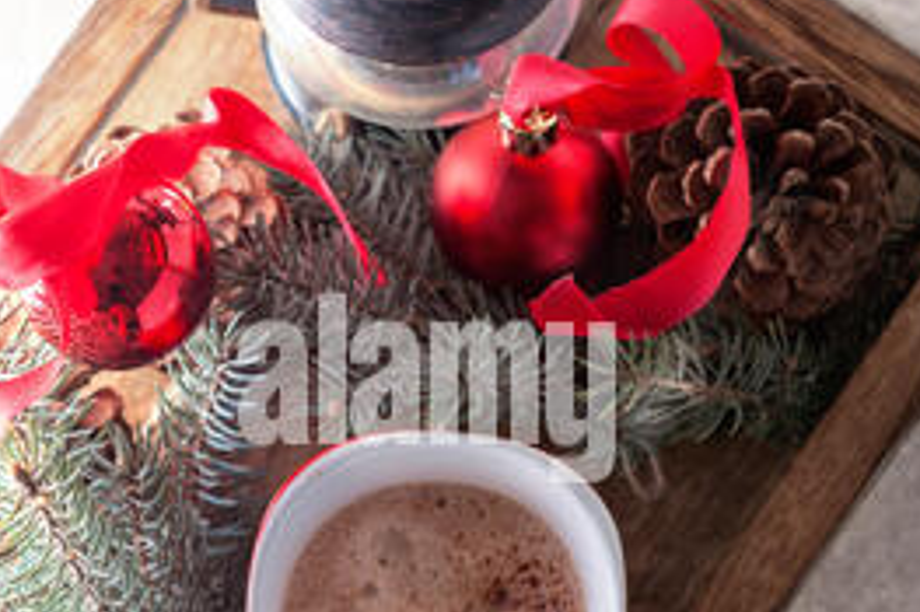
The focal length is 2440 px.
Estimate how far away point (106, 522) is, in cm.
58.8
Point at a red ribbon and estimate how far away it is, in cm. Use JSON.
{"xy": [634, 113], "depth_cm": 58.4}
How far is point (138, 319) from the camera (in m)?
0.60
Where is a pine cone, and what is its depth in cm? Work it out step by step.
Position in the image: (785, 183)
Opposite edges: (634, 134), (879, 246)
Size in the image = √((879 - 634)² + (246 - 134)²) = 269 px
Real size ≈ 6.7 cm
Depth = focal length × real size / size in the image = 2440 × 6.7 / 269 = 60.8 cm
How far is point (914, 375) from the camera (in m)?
0.62
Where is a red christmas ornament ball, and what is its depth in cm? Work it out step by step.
Position in the image: (131, 288)
Opposite edges: (57, 347), (201, 222)
Size in the image = √((201 - 57)² + (347 - 222)²) = 191 px
Real size ≈ 4.6 cm
Depth = focal length × real size / size in the image = 2440 × 4.6 / 191 = 58.8 cm
